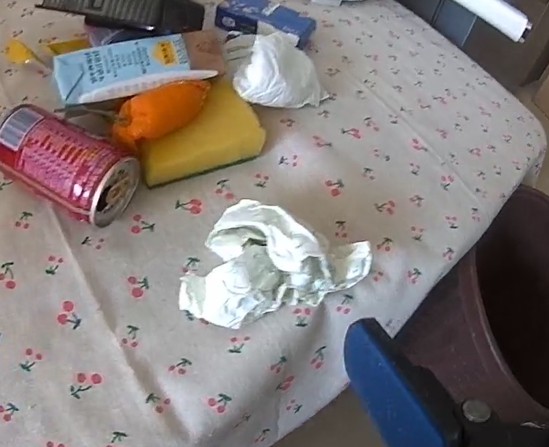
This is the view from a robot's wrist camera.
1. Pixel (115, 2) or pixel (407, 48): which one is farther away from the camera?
pixel (407, 48)
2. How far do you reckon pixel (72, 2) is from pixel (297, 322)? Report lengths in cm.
26.6 centimeters
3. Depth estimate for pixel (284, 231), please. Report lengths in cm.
22.0 centimeters
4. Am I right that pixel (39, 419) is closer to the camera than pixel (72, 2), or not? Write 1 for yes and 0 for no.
1
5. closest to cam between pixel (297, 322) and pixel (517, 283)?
pixel (297, 322)
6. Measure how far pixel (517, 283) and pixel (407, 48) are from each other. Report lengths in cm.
33.6 centimeters
